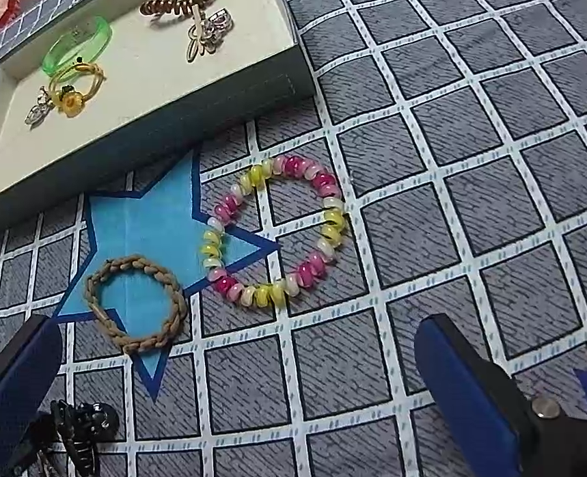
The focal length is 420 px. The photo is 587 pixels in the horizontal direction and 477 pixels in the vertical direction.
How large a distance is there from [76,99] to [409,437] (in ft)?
0.99

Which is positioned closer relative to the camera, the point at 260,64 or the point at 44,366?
the point at 44,366

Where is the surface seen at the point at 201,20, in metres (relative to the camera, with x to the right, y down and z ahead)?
(-0.063, -0.156, 0.267)

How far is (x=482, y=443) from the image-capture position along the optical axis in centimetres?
7.5

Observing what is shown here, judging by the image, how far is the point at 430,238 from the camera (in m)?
0.17

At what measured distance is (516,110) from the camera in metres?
0.17

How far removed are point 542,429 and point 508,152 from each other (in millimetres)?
135

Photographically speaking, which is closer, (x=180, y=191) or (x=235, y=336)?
(x=235, y=336)

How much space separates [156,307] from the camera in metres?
0.19

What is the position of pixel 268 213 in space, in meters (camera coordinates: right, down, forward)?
(-0.012, -0.012, 0.195)

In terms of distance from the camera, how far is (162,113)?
19.9cm

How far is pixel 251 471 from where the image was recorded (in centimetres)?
14.8

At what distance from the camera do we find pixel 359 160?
190mm

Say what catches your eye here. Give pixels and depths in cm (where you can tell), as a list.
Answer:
- shallow grey-green tray (139,136): 20.9 cm
- cloth (486,115): 17.8 cm
- pink-yellow bead bracelet (276,232)
- brown bead string (180,1)
- braided brown bracelet (137,304)
- green bangle (79,42)

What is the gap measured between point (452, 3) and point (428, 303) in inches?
7.04

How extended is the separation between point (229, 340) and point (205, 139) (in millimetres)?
113

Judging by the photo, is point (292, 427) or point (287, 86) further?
point (287, 86)

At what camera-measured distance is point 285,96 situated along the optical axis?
0.21 meters
